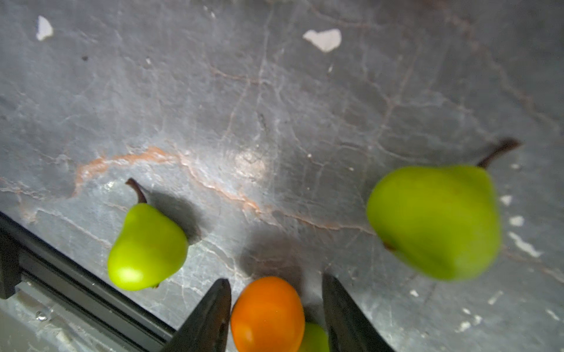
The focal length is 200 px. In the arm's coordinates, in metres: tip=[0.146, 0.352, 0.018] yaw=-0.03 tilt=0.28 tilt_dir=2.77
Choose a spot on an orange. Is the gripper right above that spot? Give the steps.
Orange: pixel (267, 314)
Where the gripper would land: (273, 287)
Gap right in the picture ~ 0.000 m
Gap up in the picture ~ -0.001 m
Picture right, in the arm's axes = (cos(yaw), sin(yaw)) = (cos(-0.03), sin(-0.03)) = (1.000, -0.030)
Picture up, in the arm's axes = (-sin(yaw), cos(yaw)) = (0.030, 1.000)
Move = gap right * picture right + gap up * picture up = 0.000 * (1.000, -0.030) + (-0.001) * (0.030, 1.000) = (0.000, -0.001) m
Goal = tip + move = (0.146, 0.352) + (0.000, -0.001) = (0.146, 0.351) m
Distance to move = sqrt(0.000**2 + (-0.001)**2) = 0.001 m
Lined up (within 0.02 m)? 0.001 < 0.02, so yes
